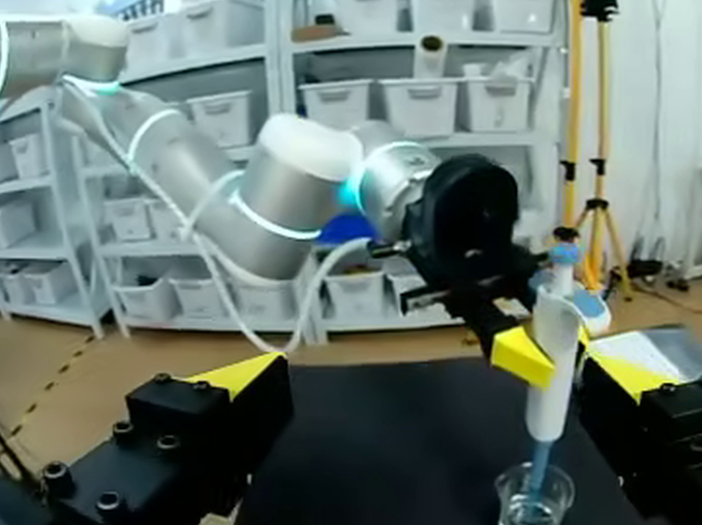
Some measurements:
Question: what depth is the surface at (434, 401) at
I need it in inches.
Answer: 20.8

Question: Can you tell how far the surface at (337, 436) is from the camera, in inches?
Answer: 19.3

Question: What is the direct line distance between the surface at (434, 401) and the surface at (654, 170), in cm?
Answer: 232.6

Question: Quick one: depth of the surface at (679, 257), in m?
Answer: 2.158

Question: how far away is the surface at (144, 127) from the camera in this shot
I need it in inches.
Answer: 16.5

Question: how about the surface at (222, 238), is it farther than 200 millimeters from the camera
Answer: yep

